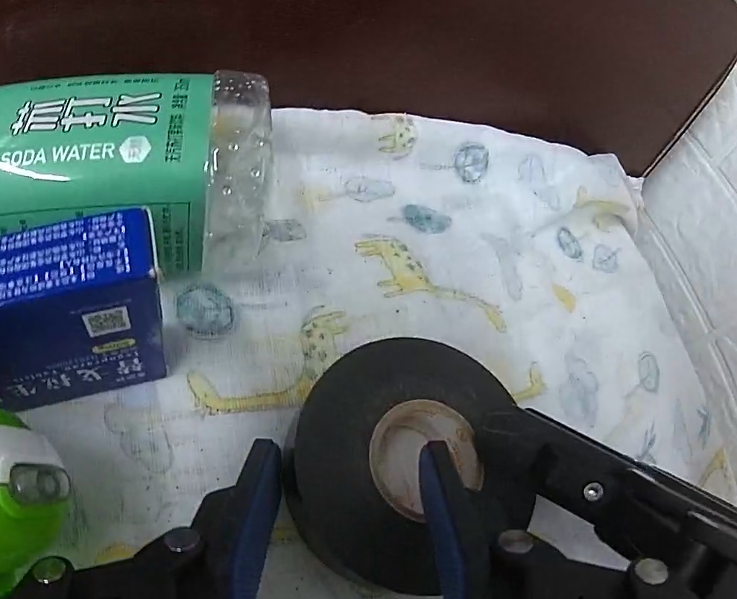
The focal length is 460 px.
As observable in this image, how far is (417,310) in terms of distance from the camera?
0.165 m

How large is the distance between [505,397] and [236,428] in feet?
0.268

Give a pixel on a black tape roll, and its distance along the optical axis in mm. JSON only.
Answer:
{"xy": [393, 374], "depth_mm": 127}

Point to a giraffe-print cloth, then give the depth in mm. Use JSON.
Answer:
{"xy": [469, 240], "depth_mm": 194}

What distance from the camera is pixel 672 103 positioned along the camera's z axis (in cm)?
22.0

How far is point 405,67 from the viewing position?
0.551 feet

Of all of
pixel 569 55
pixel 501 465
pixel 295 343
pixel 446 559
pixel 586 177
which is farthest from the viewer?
pixel 586 177

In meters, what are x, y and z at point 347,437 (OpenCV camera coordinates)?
(-0.005, 0.035, 0.113)

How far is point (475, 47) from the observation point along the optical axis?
0.166 meters

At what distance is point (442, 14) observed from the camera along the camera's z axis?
149mm

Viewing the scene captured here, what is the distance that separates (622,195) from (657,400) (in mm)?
117

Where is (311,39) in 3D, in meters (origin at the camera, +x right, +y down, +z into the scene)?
(-0.020, -0.095, 0.146)

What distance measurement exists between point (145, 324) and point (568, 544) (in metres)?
0.151

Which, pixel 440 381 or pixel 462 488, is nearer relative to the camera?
pixel 462 488

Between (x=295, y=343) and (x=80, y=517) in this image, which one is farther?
(x=295, y=343)

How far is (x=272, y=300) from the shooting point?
14.8 cm

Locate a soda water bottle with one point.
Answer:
(97, 158)

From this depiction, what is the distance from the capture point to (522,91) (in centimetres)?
19.2

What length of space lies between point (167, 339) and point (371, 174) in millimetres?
110

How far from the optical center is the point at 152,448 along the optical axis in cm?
11.0
